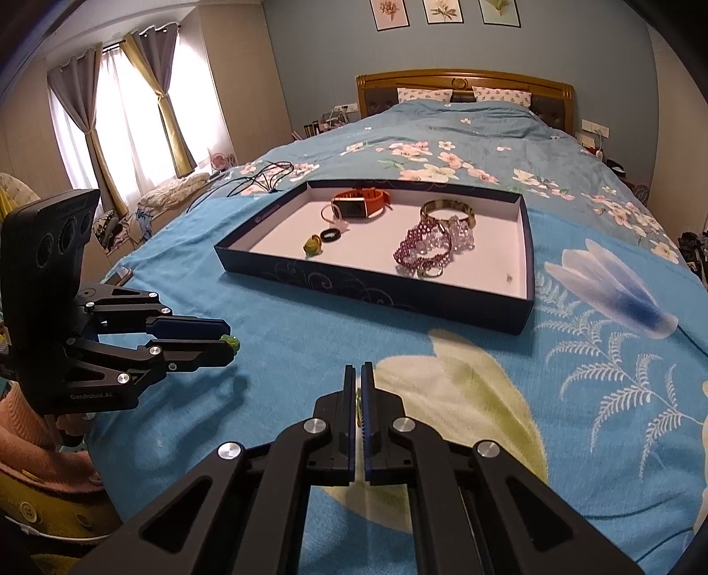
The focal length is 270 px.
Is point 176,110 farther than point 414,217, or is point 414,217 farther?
point 176,110

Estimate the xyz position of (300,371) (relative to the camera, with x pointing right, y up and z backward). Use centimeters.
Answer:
(-3.6, -4.3, -17.2)

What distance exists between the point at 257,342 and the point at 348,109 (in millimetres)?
2683

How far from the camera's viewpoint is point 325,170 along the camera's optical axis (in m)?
0.64

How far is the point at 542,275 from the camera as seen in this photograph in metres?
0.20

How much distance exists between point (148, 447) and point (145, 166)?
2.68 meters

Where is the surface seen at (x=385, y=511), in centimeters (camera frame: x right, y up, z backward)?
(1.4, -9.7, -10.2)

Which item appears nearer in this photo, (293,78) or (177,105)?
(177,105)

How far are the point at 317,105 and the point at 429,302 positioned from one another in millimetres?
2897

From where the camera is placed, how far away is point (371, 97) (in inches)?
72.29

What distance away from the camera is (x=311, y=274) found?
21.4 centimetres

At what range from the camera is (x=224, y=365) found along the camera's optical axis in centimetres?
15.6

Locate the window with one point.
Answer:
(120, 128)

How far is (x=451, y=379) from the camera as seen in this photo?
149 millimetres

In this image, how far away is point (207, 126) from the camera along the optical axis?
1.94 meters

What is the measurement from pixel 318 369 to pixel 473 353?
0.326 ft

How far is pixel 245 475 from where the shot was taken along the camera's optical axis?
0.06 metres

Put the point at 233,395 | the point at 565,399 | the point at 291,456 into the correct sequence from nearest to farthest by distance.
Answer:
1. the point at 291,456
2. the point at 565,399
3. the point at 233,395
